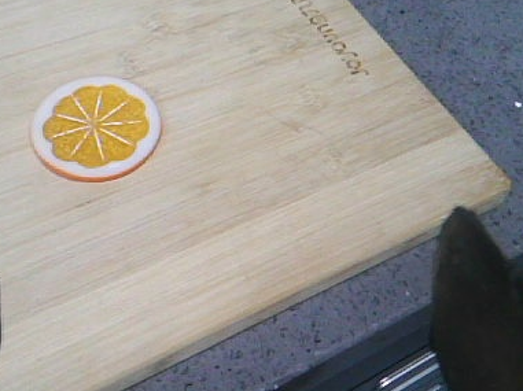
Query: Camera-to-thin orange slice at 96,129 range?
a) 107 mm
b) 302 mm
c) 180 mm
d) 508 mm
Result: b
Query: Tell me how wide the thin orange slice at 96,129 is.
a) 28 mm
b) 56 mm
c) 111 mm
d) 14 mm
Result: b
